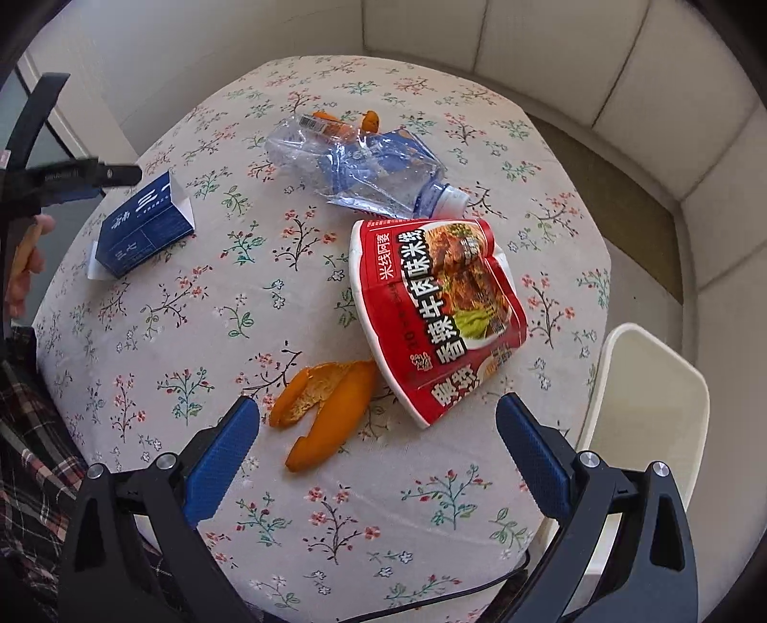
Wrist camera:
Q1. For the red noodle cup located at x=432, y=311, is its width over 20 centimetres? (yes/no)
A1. No.

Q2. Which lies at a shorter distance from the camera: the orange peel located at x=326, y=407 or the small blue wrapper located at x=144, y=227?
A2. orange peel

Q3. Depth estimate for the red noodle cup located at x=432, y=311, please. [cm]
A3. 15.4

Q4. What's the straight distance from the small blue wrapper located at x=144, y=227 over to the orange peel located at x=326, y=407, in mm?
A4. 225

